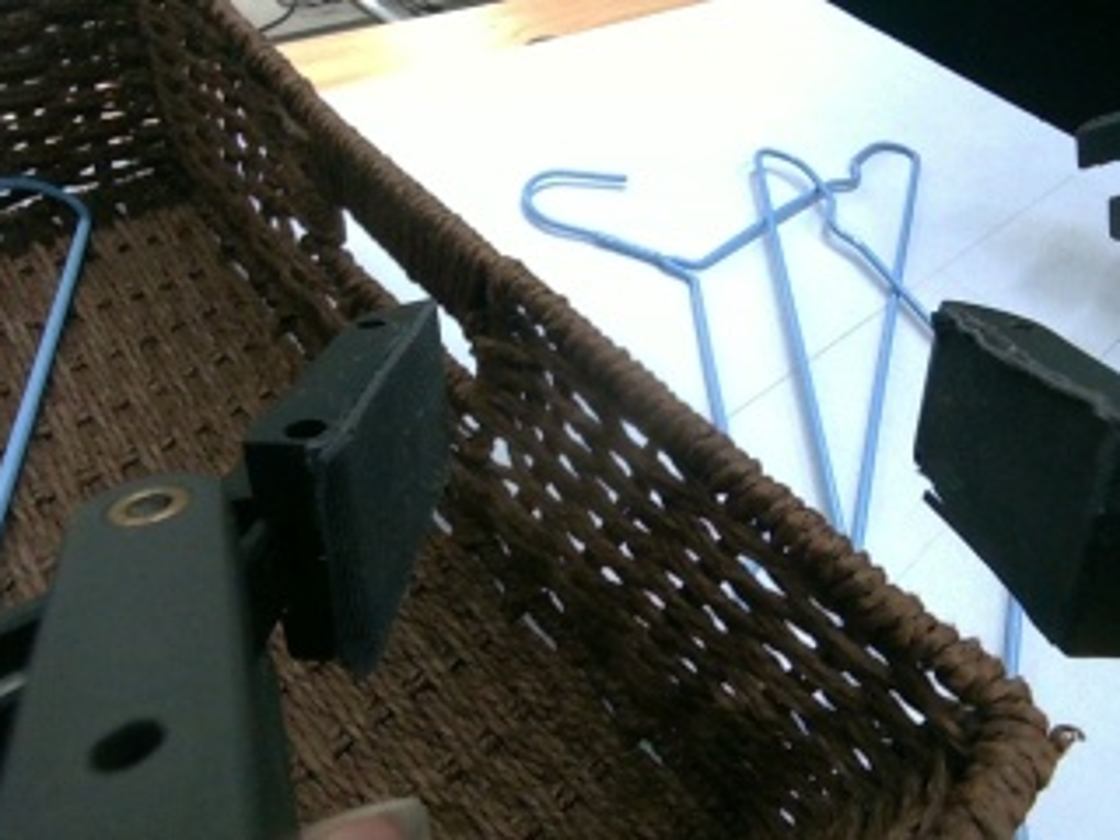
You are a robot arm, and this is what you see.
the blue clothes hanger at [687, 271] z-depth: 372 mm
